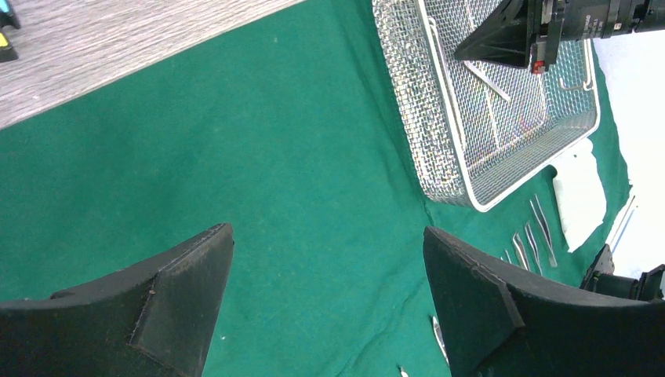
The point at [420, 244] farther than the point at [353, 30] by? A rough figure will do.
Answer: With the point at [353, 30] set to zero depth, the point at [420, 244] sits at 2 inches.
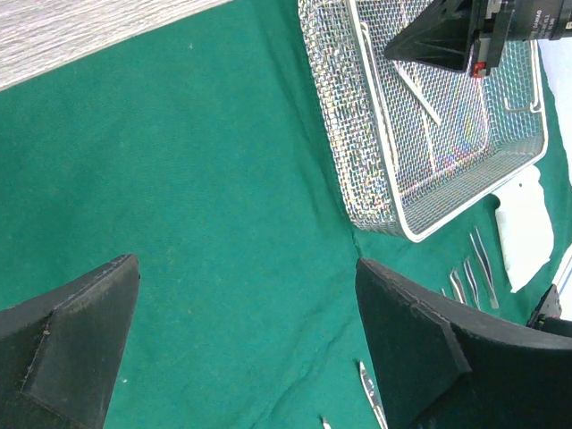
The point at [416, 226] farther than the point at [166, 29] by? A rough figure will do.
Answer: With the point at [166, 29] set to zero depth, the point at [416, 226] sits at 4 inches.
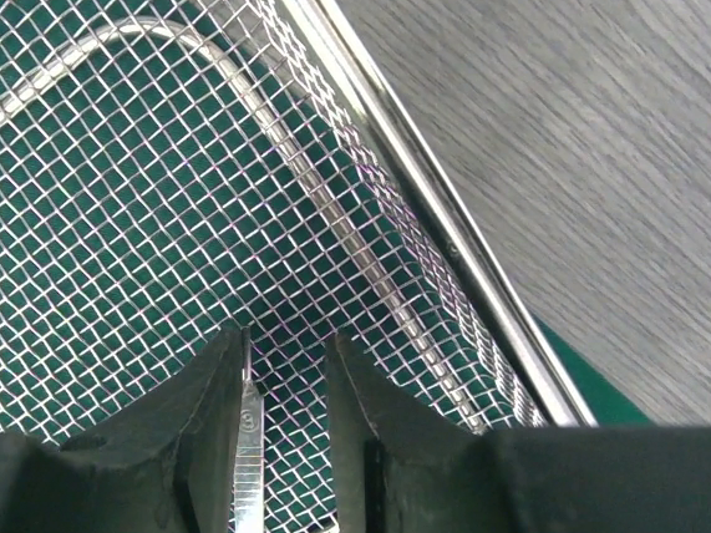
The point at [709, 297] farther than the point at [19, 244] by? A rough figure will do.
Answer: With the point at [19, 244] set to zero depth, the point at [709, 297] sits at 1 inch.
